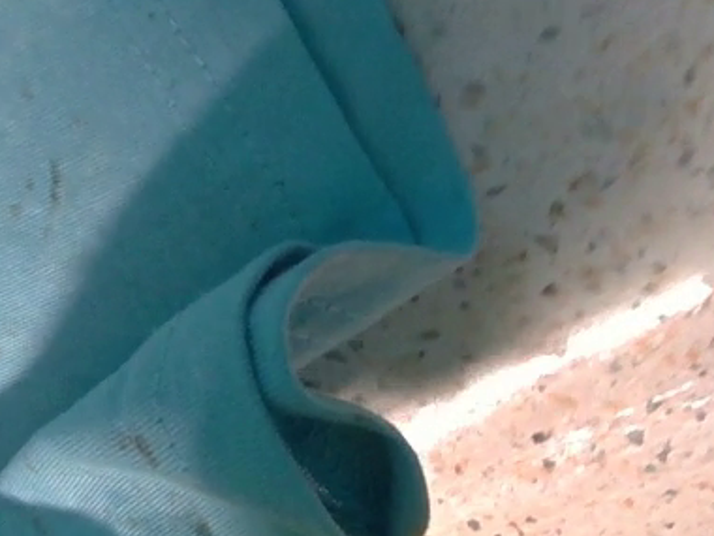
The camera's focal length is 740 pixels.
How far from the camera would you say the t-shirt located at (27, 220) is? (in centimeters) Leave out the unit.
Answer: 11.3
ok so the spot at (288, 482) and the spot at (684, 474), which one is further away from the camera in this shot
Answer: spot at (684, 474)
Which one's further back, the spot at (179, 388) or the spot at (21, 501)?
Answer: spot at (21, 501)
How far off is the spot at (677, 489) from whoever took this picture? (in centimeters) Leave out the unit.
Answer: 11.2
depth from camera for the spot at (709, 518)
(in centimeters) Leave out the unit.
Answer: 11.3
Compute the depth of the spot at (496, 429) in camera coordinates. (in centimeters) Leave out the unit.
Answer: 11.3
Distance from the spot at (677, 489) to the t-shirt located at (27, 220)? (in centimeters) Leave out the unit.
Answer: 10.9
